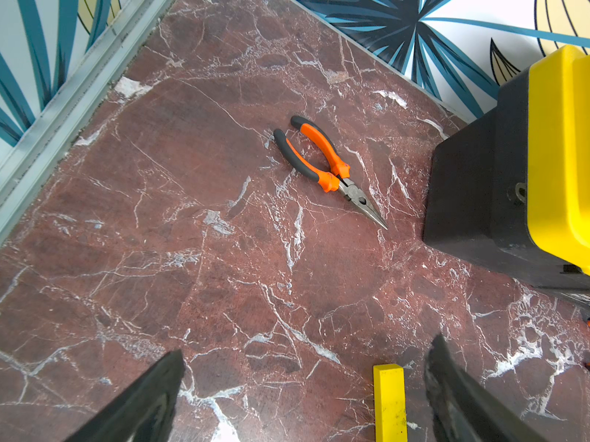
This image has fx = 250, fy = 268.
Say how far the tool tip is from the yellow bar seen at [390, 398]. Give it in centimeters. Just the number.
22.3
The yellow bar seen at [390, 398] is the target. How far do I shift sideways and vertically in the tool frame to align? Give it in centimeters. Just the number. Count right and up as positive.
[9.1, -18.3]
